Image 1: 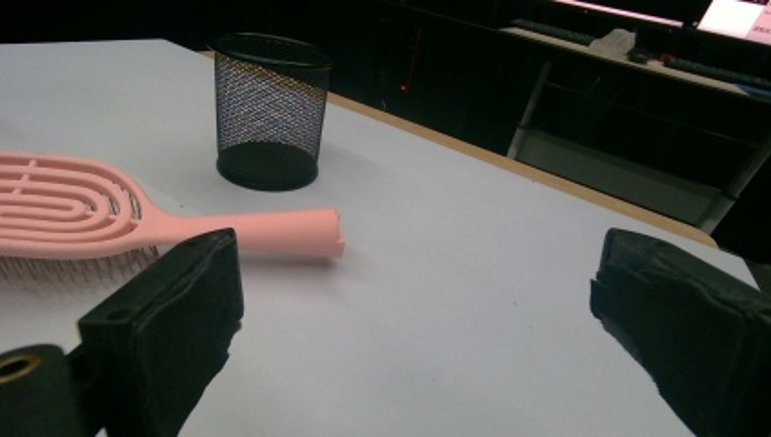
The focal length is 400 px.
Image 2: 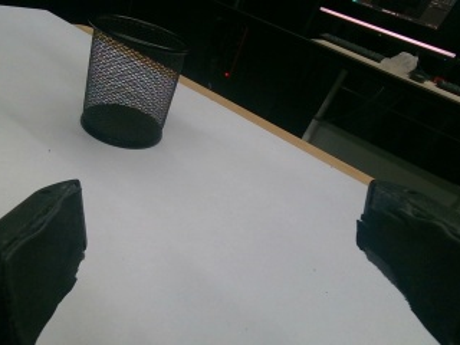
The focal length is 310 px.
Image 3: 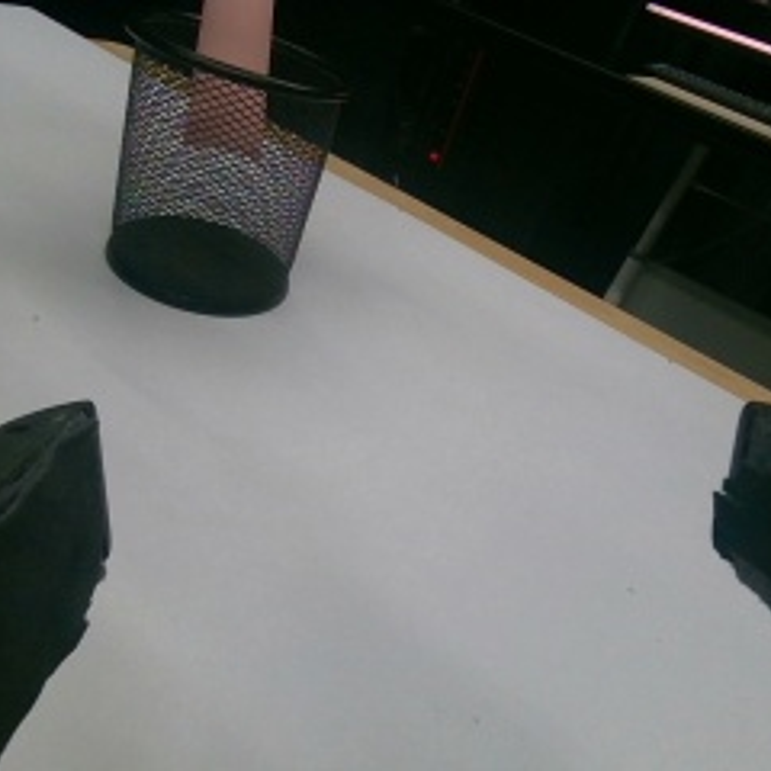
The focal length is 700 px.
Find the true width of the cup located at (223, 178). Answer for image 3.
Close to 77 millimetres.
